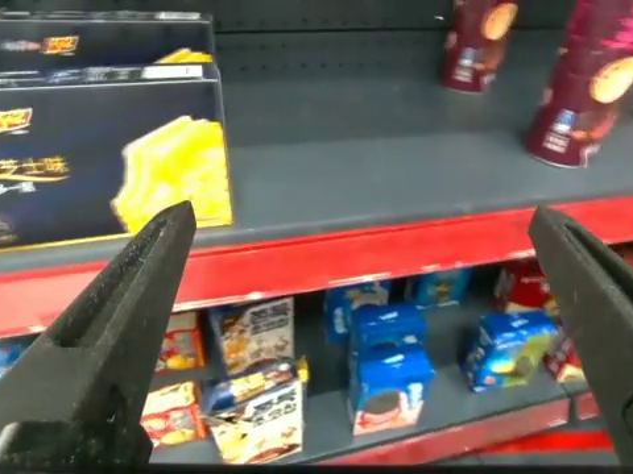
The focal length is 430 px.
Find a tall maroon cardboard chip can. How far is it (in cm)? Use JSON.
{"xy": [464, 65], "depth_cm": 51.2}
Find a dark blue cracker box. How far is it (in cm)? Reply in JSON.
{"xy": [359, 295], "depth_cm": 67.6}
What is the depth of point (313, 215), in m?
0.323
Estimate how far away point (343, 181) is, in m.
0.360
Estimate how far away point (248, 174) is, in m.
0.361
